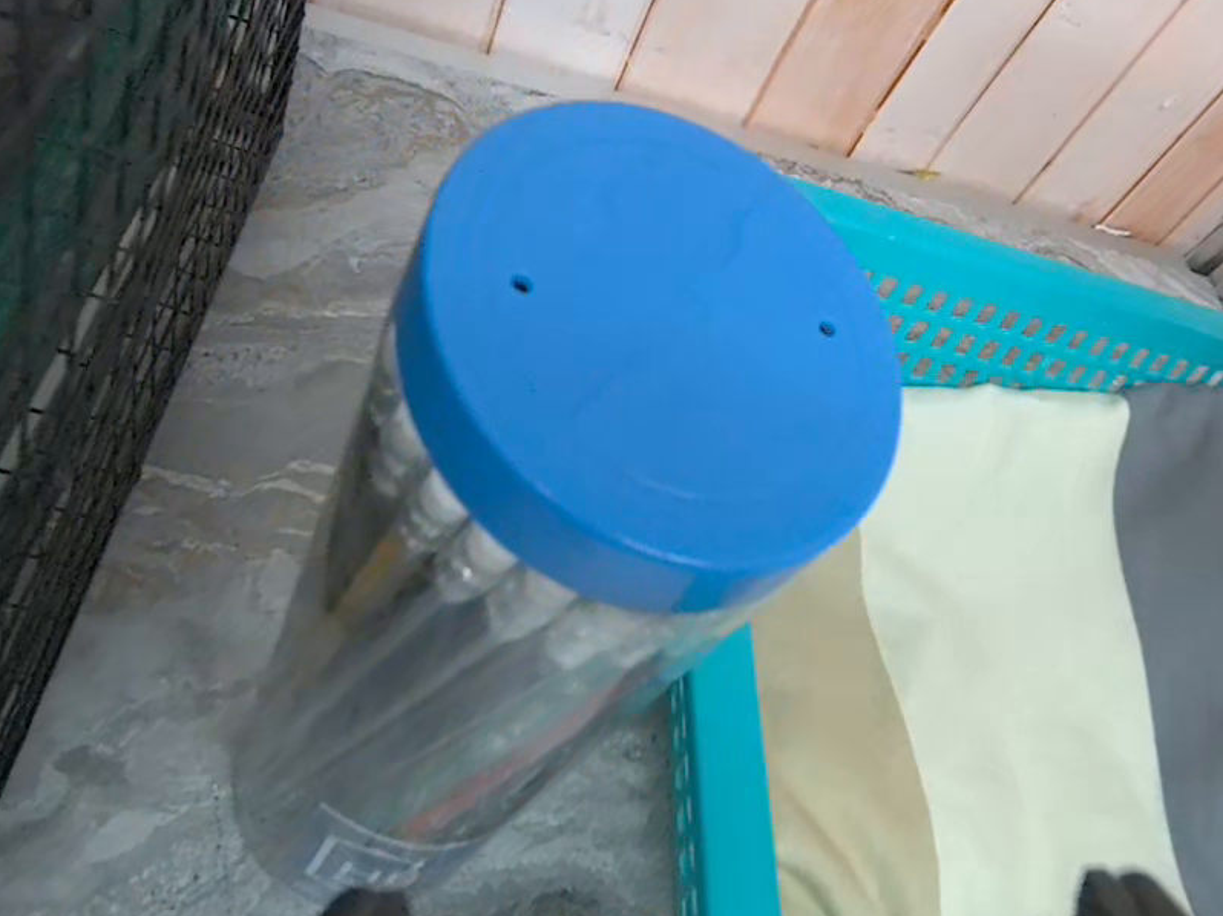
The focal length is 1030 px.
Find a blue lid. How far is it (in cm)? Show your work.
Position in the image: (652, 376)
Endpoints: (485, 137), (792, 570)
Apparent size = √((792 - 485)² + (570 - 137)²) = 531 px
True size ≈ 6.4 cm
Depth = focal length · true size / apparent size = 1030 · 6.4 / 531 = 12.4 cm
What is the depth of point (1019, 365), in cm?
40.0
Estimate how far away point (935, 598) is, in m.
0.341
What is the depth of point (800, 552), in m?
0.125
